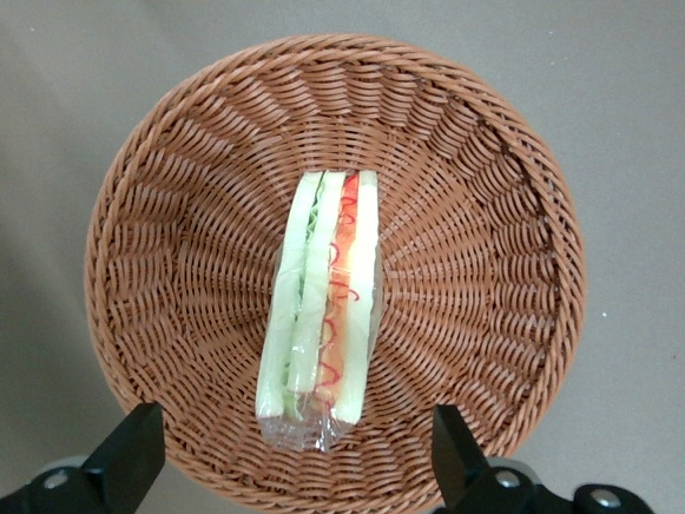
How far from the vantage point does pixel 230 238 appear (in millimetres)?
304

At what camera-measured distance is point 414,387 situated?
0.316 metres

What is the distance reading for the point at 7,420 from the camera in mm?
336

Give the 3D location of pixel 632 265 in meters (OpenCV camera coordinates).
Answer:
(0.201, 0.006, 0.318)

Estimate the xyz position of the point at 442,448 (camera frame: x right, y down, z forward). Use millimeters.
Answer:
(29, 55, 131)

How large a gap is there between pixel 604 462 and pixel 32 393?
42.8cm

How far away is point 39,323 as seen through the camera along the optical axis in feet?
1.066

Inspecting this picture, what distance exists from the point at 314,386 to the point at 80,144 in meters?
0.238

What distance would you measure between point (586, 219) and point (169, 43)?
303mm

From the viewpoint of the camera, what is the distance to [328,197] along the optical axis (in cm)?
26.2

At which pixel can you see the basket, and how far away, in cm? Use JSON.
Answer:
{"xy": [191, 188], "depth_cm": 29.8}

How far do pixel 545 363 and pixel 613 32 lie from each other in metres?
0.216

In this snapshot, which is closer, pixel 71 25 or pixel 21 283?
pixel 71 25

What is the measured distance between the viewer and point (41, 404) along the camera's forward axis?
0.334 m

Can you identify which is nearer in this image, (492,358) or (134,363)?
(134,363)

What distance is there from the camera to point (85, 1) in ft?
0.965

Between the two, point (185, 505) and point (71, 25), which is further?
point (185, 505)

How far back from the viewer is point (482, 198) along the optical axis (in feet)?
0.971
